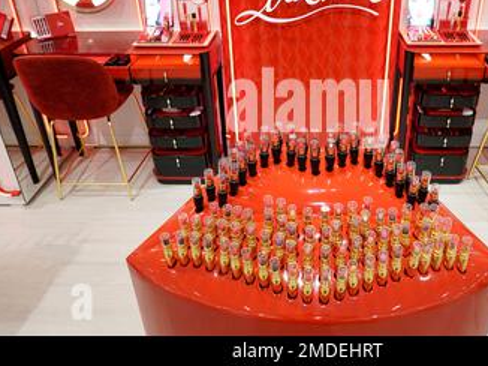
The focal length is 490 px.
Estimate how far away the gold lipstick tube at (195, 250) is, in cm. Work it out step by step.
Opposite edges: (194, 230), (196, 267)
True size: about 13.6 cm
Apparent size = sqrt((196 - 194)^2 + (267 - 230)^2) = 37 px
Distance = focal length * true size / apparent size = 490 * 13.6 / 37 = 180.1 cm
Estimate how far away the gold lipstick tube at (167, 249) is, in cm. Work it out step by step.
Opposite edges: (163, 232), (171, 267)
True size: about 13.3 cm
Apparent size = sqrt((171 - 163)^2 + (267 - 232)^2) = 36 px
Distance = focal length * true size / apparent size = 490 * 13.3 / 36 = 181.0 cm
